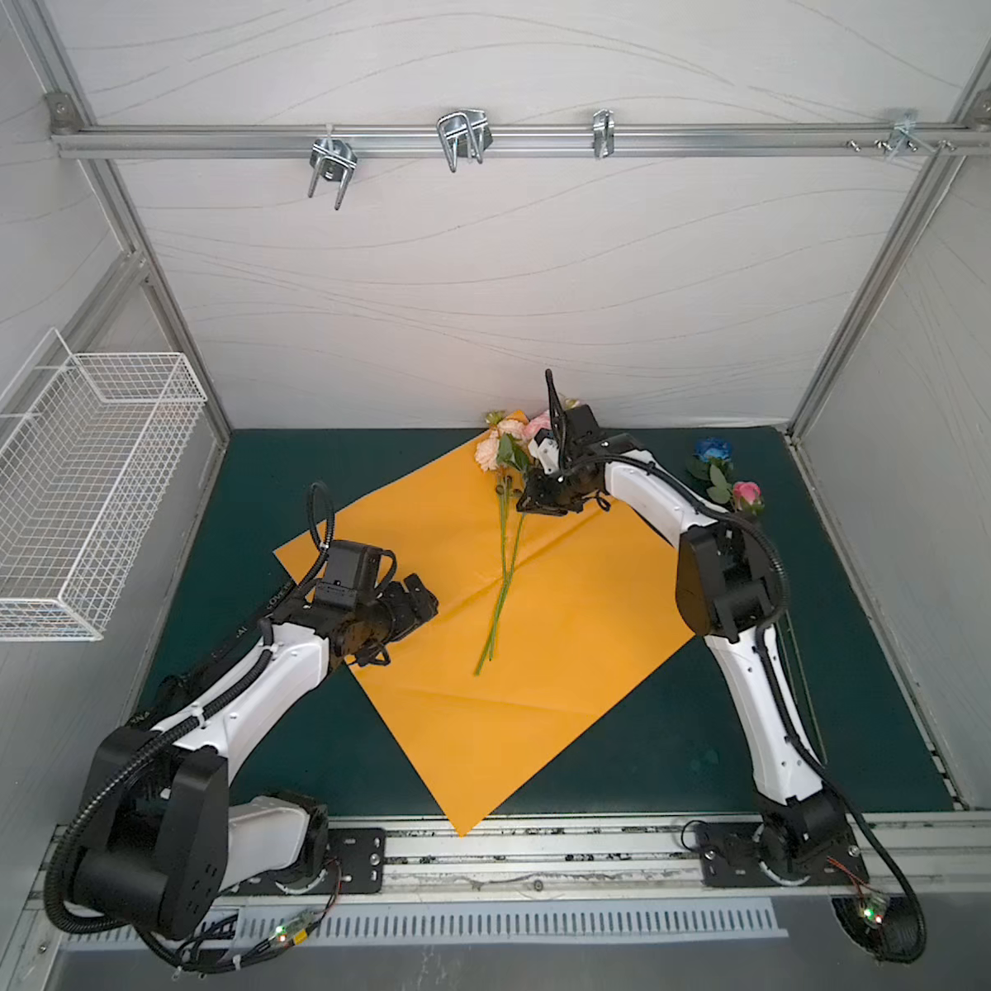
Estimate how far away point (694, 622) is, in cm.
67.8
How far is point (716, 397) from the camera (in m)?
1.222
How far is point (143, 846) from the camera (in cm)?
42.4
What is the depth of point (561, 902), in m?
0.729
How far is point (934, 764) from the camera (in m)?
0.839
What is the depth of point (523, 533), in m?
1.072
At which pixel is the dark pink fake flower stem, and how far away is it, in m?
(748, 495), 1.087 m
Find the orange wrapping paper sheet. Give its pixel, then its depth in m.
(539, 618), 1.033 m
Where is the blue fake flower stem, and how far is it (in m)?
(712, 464), 1.147 m
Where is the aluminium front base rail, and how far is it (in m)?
(542, 861), 0.765 m
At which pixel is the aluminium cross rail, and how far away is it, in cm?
(452, 137), 78.4 cm
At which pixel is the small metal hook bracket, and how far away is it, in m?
(604, 140), 0.798 m
